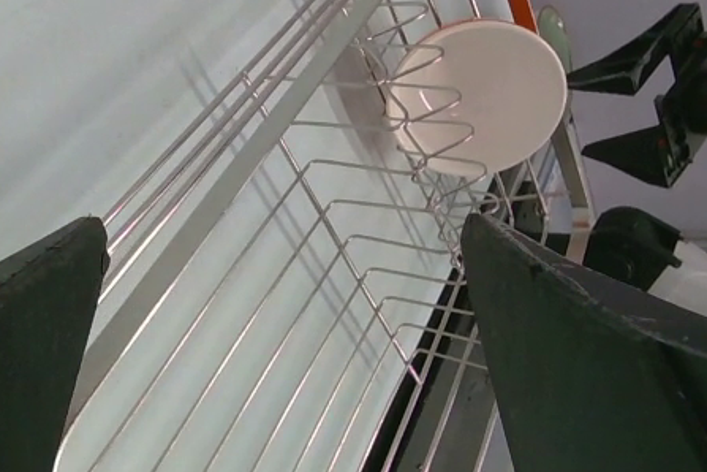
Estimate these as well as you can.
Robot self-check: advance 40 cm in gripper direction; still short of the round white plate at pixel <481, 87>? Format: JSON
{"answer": false}
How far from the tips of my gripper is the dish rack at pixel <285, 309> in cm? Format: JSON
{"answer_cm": 25.3}
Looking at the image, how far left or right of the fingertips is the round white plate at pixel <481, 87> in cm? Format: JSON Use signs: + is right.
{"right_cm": 12.9}
